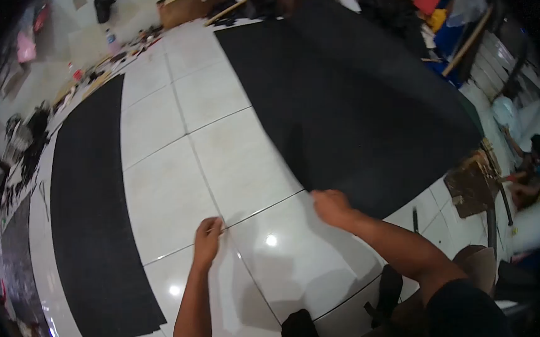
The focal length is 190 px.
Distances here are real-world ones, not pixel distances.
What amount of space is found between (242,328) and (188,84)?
1018 millimetres

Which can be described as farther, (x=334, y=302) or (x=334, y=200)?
(x=334, y=302)

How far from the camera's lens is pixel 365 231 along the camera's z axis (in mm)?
340

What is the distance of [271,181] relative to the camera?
62.4 cm

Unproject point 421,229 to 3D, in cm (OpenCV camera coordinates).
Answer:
(59.5, 22.7, 55.1)

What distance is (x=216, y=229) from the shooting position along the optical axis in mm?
428

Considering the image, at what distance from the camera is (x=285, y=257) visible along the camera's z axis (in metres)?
0.531

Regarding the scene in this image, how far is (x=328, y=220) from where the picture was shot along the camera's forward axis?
1.335ft

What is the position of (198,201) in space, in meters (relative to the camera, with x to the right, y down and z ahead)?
(-0.237, 0.106, 0.599)

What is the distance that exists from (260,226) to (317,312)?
0.338 metres

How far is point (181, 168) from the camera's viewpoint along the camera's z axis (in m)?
0.645

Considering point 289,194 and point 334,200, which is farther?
point 289,194

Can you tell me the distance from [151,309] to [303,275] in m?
0.529

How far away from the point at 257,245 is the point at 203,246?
7.92 inches

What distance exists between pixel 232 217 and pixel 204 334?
365 millimetres

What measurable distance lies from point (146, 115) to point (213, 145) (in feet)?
1.402

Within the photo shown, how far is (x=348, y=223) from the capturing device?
1.220 ft

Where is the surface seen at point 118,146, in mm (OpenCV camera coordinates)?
(-723, -117, 704)

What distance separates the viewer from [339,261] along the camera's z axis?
0.522 meters

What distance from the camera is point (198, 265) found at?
364 millimetres
